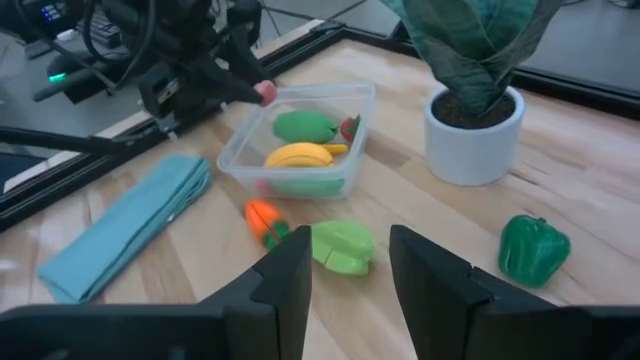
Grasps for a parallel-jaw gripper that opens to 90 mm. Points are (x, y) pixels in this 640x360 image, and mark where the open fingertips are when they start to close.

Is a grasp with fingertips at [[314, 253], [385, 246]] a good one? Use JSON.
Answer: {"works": true}

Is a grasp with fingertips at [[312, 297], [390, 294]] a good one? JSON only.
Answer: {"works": false, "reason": "misses"}

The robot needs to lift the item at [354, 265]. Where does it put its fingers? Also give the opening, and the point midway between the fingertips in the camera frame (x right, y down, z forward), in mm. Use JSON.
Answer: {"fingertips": [[312, 267], [384, 243]], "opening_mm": 75, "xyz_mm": [26, 72, 320]}

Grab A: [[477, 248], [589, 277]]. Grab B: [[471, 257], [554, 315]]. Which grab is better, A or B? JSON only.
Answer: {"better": "A", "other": "slips"}

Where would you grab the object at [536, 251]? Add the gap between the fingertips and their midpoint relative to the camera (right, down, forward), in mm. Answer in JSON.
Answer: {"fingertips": [[484, 241], [578, 277]], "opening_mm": 71, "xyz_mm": [174, 64, 273]}

